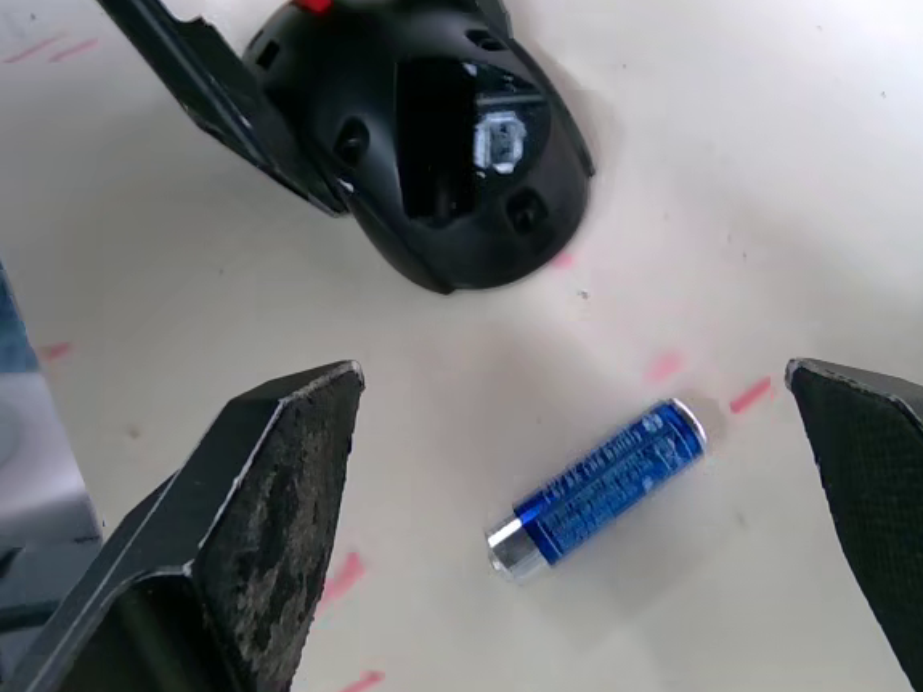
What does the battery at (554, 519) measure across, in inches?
0.5

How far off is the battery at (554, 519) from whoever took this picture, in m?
0.127

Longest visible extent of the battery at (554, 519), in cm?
5.2

